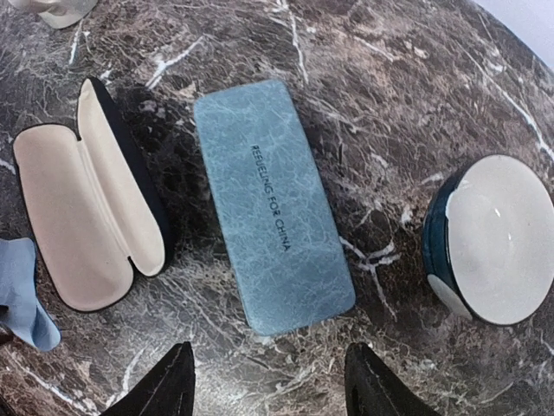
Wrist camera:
farther of the spot at pixel (454,195) and the spot at pixel (441,117) = the spot at pixel (441,117)
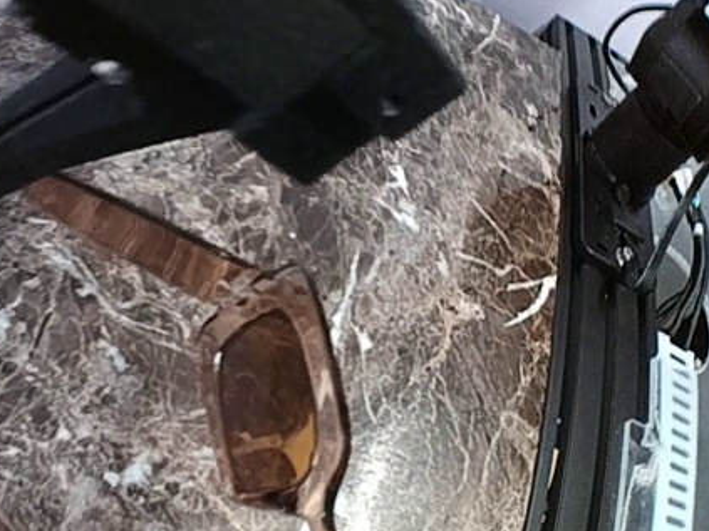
farther of the spot at pixel (621,501) and the spot at pixel (170,391) = the spot at pixel (621,501)
